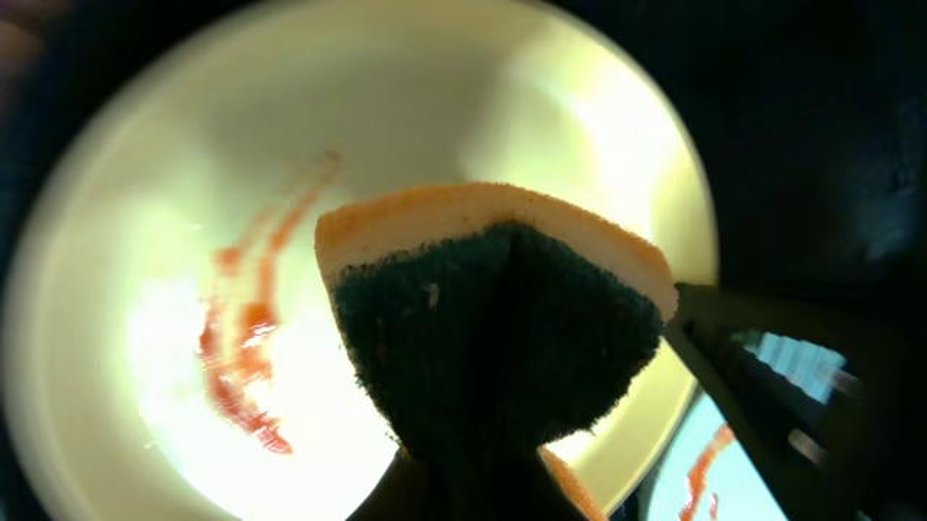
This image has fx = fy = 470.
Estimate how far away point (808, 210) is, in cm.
18.4
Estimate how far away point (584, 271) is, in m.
0.064
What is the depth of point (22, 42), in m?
0.098
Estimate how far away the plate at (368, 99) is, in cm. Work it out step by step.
Actual span ≈ 18.7 cm
Edges: (14, 440), (621, 52)
Apparent span = √((621 - 14)² + (440 - 52)²) = 720 px
Distance from the camera = focal length × actual span / apparent span = 470 × 18.7 / 720 = 12.2 cm
